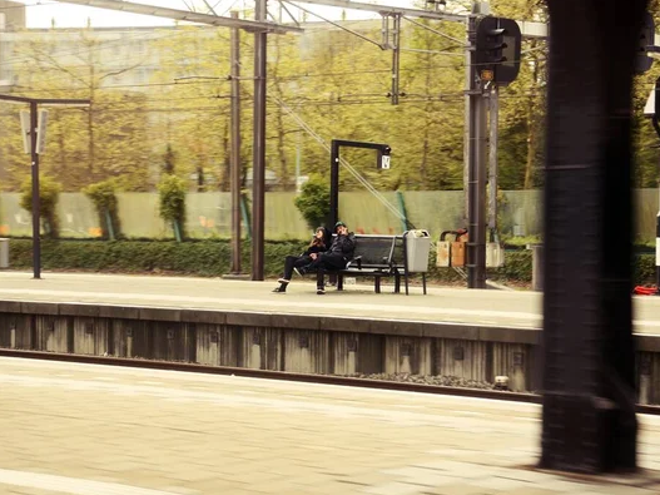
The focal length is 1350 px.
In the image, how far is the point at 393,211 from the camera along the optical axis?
3699 centimetres

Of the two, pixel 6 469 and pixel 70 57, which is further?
pixel 70 57

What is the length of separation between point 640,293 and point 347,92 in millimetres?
18869

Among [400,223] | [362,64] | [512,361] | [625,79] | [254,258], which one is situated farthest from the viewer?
[362,64]

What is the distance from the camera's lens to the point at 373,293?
78.8 feet

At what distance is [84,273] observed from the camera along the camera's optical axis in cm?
3983

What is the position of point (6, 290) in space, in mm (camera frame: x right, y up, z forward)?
(-6176, -814, 25841)

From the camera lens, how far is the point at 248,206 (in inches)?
1585

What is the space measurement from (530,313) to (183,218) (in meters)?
24.4

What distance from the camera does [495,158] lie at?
1189 inches

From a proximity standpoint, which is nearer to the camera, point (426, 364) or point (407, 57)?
point (426, 364)

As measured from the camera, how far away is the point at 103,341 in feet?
64.8

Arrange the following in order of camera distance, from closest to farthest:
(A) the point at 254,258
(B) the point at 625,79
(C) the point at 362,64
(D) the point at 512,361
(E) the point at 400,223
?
1. (B) the point at 625,79
2. (D) the point at 512,361
3. (A) the point at 254,258
4. (E) the point at 400,223
5. (C) the point at 362,64

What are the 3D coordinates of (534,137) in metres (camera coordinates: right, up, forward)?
(5.94, 3.21, 39.21)

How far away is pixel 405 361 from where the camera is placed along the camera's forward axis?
16666 millimetres

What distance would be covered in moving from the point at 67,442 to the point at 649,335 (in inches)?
352

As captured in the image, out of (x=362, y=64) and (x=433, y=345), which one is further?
(x=362, y=64)

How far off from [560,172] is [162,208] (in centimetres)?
3698

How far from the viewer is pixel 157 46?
50074mm

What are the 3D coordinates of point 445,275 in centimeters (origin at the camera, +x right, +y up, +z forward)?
(297, -71, 3476)

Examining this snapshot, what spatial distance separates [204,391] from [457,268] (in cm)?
2397

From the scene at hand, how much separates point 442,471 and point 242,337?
12.0 metres

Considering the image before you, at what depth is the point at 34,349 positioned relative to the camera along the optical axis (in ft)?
68.2
